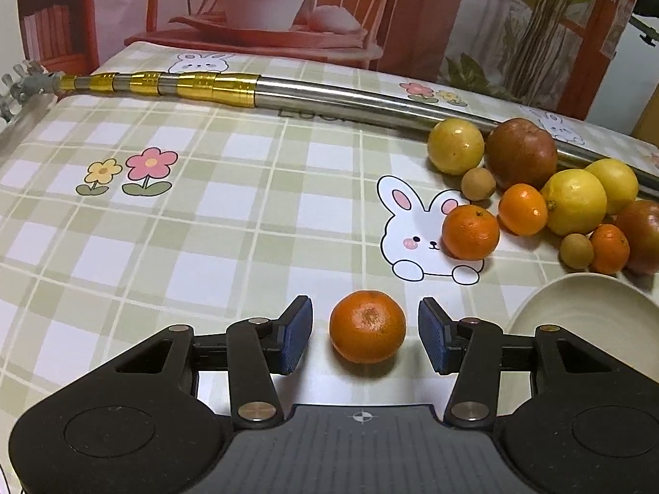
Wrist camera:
(1) Look at the lone tangerine: is the plate seen at (608, 317) to its left or its right in the photo?
Options: right | left
Solution: right
(2) Robot gripper fingers open to 0.06 m: is the lone tangerine narrow enough to fit between them?
Options: No | Yes
Solution: Yes
